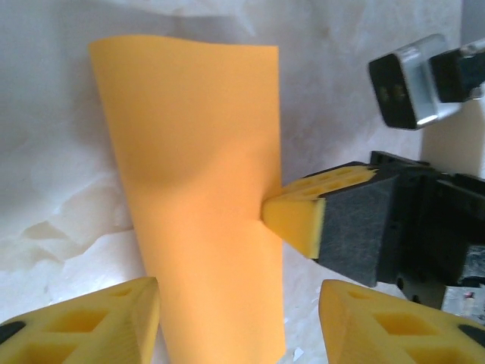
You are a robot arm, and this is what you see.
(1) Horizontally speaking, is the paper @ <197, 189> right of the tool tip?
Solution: no
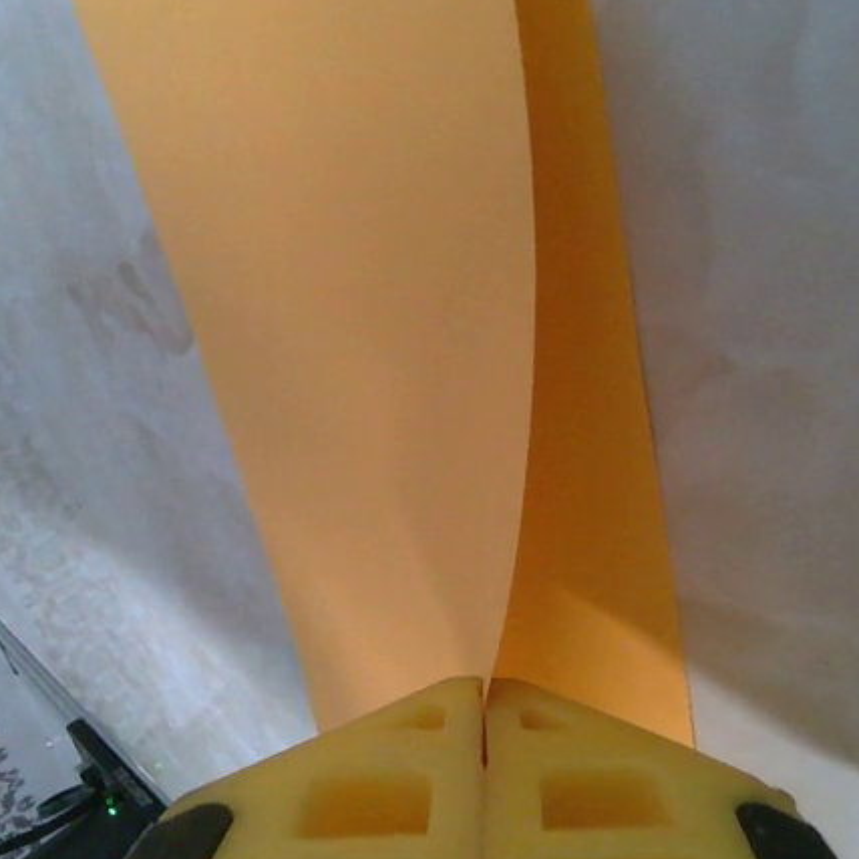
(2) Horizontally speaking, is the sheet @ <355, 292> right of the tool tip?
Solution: no
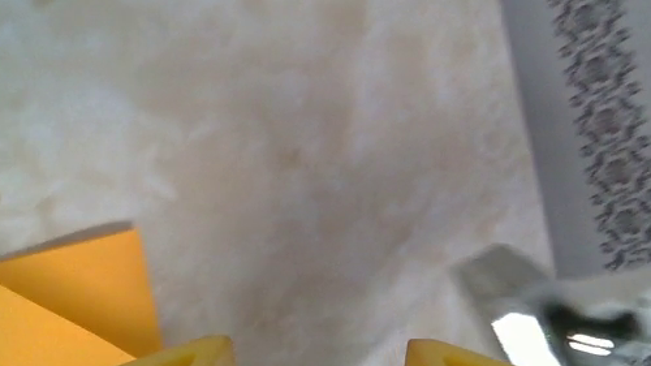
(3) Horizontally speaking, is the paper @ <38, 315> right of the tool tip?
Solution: no
